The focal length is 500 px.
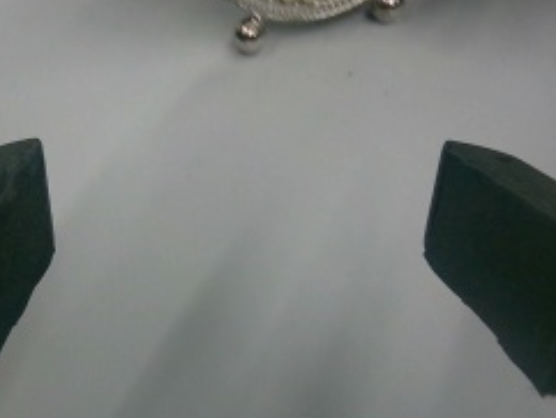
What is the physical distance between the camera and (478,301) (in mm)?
92

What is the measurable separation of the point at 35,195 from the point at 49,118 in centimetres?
9.3

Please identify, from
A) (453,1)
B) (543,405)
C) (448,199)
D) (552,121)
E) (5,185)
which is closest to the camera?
(5,185)

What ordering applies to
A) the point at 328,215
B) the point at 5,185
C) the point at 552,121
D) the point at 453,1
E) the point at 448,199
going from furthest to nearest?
the point at 453,1 > the point at 552,121 > the point at 328,215 > the point at 448,199 > the point at 5,185

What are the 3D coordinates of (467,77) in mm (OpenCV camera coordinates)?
(67, -48, 189)

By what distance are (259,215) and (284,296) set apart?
27 millimetres

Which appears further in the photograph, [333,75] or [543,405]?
[333,75]

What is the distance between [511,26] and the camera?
20.7 cm

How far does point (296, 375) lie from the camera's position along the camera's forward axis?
127mm

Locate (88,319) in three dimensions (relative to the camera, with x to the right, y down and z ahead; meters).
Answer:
(-0.051, 0.030, 0.130)

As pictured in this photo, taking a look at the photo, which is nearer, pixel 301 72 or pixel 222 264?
pixel 222 264

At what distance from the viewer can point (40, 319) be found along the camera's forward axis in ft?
0.421

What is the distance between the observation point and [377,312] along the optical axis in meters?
0.138

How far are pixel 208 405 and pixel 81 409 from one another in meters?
0.031

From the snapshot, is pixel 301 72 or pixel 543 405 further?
pixel 301 72

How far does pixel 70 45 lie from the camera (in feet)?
0.618

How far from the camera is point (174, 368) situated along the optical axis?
12.5 cm

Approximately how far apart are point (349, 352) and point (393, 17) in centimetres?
13.7

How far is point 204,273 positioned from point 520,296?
8.1 cm

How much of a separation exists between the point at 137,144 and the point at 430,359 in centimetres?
10.8

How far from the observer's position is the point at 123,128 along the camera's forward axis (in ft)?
0.548

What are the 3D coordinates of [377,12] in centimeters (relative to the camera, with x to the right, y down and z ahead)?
(3.9, -7.8, 20.3)

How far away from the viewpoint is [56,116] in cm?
16.8
